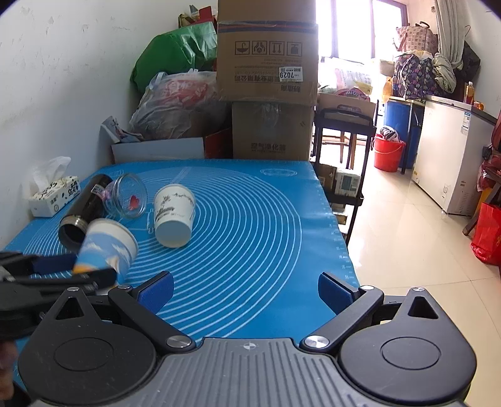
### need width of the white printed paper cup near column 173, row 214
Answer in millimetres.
about 60 mm

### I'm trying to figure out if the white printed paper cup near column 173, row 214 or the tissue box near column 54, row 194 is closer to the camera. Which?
the white printed paper cup

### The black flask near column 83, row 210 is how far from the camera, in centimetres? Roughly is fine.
about 31 cm

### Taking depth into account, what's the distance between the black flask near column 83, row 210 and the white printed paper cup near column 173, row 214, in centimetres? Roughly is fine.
about 17 cm

